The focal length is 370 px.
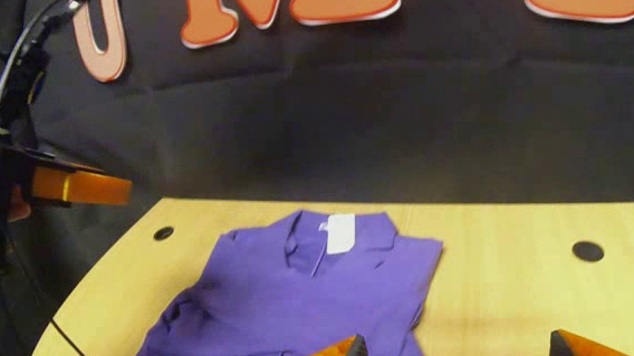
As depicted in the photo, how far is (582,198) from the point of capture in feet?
1.68

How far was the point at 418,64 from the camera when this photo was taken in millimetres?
444

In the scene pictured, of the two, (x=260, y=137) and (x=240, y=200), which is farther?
(x=240, y=200)

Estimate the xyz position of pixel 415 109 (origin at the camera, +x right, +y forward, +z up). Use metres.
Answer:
(0.139, 0.500, 0.114)

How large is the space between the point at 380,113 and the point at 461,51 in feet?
0.53

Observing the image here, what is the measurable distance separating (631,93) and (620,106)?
0.100 ft

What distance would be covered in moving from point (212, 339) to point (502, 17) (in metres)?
0.58

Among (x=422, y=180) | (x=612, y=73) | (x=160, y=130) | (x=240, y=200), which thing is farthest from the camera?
(x=240, y=200)

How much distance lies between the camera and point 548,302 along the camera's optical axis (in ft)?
1.22

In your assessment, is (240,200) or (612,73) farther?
(240,200)

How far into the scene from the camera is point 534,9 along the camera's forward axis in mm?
332

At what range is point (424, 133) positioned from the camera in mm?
526

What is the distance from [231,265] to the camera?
1.891 feet

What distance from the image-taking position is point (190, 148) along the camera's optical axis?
711 mm

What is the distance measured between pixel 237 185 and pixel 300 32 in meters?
0.40

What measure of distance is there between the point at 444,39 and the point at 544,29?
12.9 cm

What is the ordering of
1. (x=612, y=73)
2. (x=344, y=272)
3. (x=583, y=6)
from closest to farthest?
(x=583, y=6), (x=612, y=73), (x=344, y=272)

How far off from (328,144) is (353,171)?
0.07 metres

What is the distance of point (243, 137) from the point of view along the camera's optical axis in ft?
2.11

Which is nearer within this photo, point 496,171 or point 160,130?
point 496,171

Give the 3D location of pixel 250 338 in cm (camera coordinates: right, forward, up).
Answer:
(-9.7, 40.1, -21.6)

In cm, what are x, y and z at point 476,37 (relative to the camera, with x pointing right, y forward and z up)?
(18.5, 38.8, 20.6)

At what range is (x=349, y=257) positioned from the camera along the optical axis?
551 millimetres
